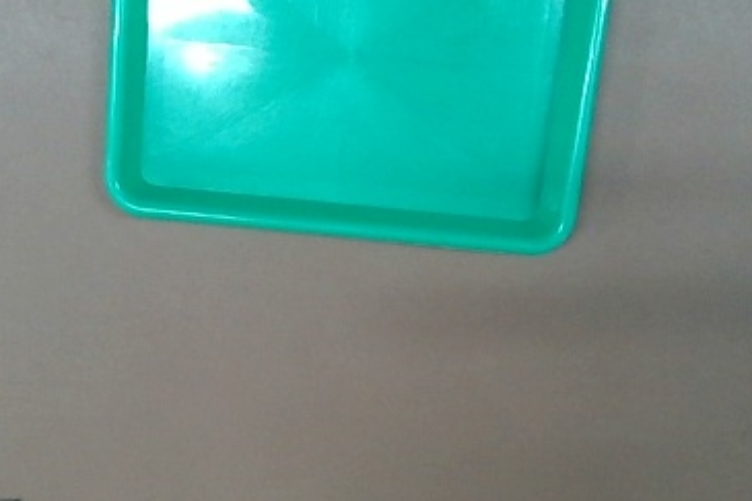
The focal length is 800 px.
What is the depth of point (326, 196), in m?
0.593
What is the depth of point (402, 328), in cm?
61.3
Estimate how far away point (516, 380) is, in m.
0.620
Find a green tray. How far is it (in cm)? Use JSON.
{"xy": [357, 60], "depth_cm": 57.1}
